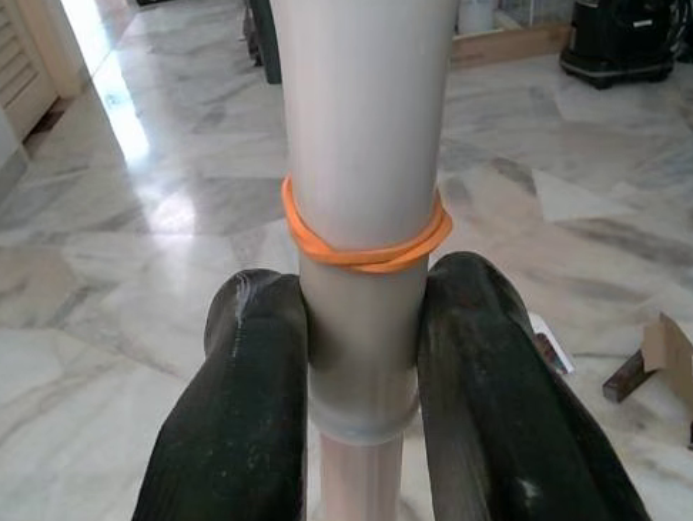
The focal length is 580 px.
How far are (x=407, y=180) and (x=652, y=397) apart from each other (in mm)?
1027

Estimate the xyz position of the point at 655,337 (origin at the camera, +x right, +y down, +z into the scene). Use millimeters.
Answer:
(507, 127, 980)

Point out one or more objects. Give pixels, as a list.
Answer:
- orange rubber band (362, 260)

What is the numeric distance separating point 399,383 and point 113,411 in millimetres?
1108

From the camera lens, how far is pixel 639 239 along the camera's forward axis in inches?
48.31

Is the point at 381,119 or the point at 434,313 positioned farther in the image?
the point at 434,313

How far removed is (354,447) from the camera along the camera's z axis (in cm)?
11.3

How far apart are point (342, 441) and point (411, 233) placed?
52mm

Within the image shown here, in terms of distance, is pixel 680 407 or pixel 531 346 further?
pixel 680 407

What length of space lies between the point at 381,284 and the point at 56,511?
41.60 inches

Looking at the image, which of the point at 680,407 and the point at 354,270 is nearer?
the point at 354,270

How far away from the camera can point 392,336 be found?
0.091 metres

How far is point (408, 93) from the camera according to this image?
0.068 meters

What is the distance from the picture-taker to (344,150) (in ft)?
0.230

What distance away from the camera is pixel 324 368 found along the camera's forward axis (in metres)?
0.097

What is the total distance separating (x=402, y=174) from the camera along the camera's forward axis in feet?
0.240

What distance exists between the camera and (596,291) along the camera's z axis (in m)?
1.124

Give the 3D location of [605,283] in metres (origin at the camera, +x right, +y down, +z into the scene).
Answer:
(0.495, 0.044, 1.138)
